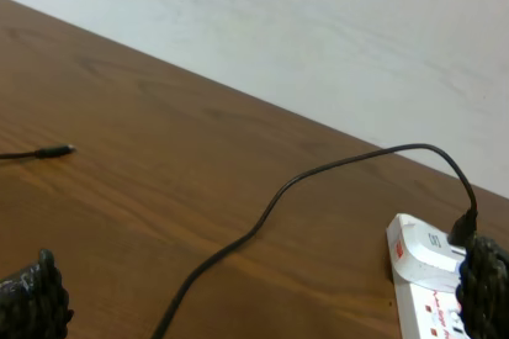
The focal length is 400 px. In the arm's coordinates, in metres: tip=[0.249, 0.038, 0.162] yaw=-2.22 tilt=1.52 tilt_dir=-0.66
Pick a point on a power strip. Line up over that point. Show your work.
Power strip: at (424, 260)
Going straight down, the gripper lands: below the picture
Gap right in the picture ≈ 0.180 m
Gap up in the picture ≈ 0.174 m
Picture right, in the arm's axes = (cos(yaw), sin(yaw)) = (cos(-2.22), sin(-2.22)) = (-0.605, -0.797)
Picture up, in the arm's axes = (-sin(yaw), cos(yaw)) = (0.797, -0.605)
Move = gap right × picture right + gap up × picture up = 0.180 × (-0.605, -0.797) + 0.174 × (0.797, -0.605) = (0.030, -0.249) m
Target = tip + move = (0.249, 0.038) + (0.030, -0.249) = (0.279, -0.211) m
Length of the move = √(0.030² + (-0.249)²) = 0.251 m
Lined up to begin with (within 0.02 m)? 0.251 ≥ 0.02, so no
